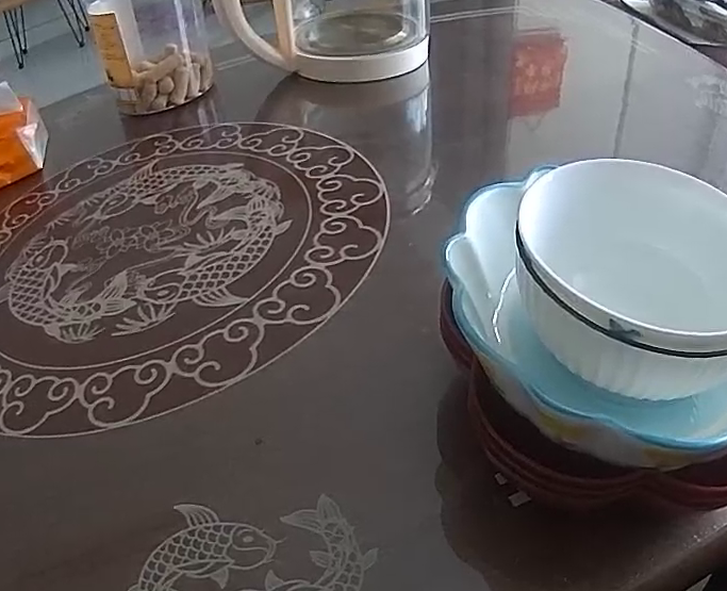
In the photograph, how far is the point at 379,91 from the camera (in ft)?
1.99

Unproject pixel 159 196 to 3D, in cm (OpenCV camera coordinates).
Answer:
(-16.0, -8.3, 50.0)

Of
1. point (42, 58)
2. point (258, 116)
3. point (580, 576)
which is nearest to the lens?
point (580, 576)

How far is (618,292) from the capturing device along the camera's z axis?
0.851 feet

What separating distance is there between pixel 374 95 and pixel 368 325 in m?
0.31

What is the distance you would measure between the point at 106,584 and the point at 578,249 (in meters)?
0.26

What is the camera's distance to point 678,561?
258 mm

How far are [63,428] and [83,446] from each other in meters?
0.02

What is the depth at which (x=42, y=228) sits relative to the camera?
0.49m

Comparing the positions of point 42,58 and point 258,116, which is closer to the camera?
point 258,116

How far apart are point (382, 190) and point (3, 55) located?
2.68 metres

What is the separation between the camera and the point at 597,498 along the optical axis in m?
0.24

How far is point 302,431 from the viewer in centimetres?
32.5

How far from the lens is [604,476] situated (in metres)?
0.23

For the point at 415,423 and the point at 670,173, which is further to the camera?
the point at 415,423

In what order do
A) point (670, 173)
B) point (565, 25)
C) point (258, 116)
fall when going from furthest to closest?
1. point (565, 25)
2. point (258, 116)
3. point (670, 173)

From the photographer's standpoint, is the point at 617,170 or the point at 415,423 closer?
the point at 617,170

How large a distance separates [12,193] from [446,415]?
45.6cm

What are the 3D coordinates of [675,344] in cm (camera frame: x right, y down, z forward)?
(10.6, 1.3, 20.6)

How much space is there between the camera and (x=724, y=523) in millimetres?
267

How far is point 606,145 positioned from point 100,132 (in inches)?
18.37

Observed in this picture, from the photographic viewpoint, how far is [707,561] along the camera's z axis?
0.860ft

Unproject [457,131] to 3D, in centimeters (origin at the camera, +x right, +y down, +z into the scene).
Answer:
(7.7, -14.0, 53.8)
